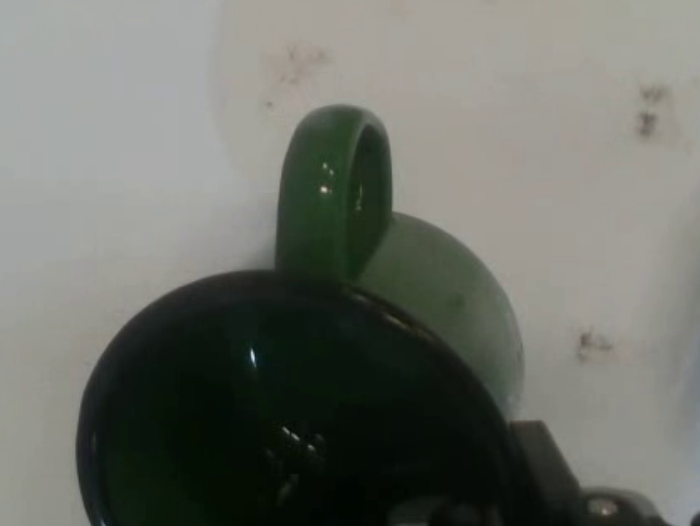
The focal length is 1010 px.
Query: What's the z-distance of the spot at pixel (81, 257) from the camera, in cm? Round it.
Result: Approx. 36 centimetres.
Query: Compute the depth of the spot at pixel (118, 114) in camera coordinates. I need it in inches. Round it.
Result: Approx. 14 inches.
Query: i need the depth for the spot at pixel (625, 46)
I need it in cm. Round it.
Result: Approx. 31 centimetres.
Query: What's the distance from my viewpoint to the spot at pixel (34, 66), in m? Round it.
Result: Approx. 0.36 metres.
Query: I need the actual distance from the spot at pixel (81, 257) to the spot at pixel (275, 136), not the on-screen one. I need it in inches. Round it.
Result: Approx. 3 inches.
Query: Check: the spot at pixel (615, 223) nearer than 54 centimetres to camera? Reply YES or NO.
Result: YES.
